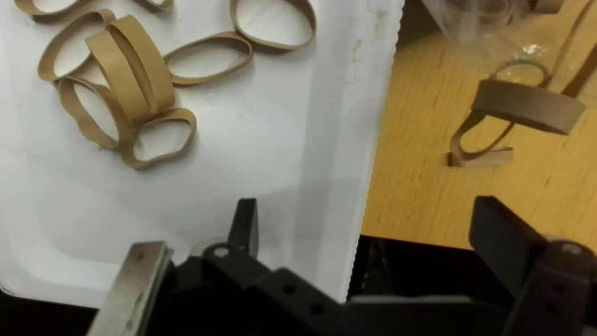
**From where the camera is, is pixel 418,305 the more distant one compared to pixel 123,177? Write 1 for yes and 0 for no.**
0

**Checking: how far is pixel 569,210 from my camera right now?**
Depth: 0.411 m.

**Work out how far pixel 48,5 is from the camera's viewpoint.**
Estimated at 0.225 m.

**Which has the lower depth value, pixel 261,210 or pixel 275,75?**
That's pixel 275,75.

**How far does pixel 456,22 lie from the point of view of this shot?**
The depth is 0.225 m.

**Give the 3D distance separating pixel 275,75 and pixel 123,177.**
Around 0.126 m, point to point.

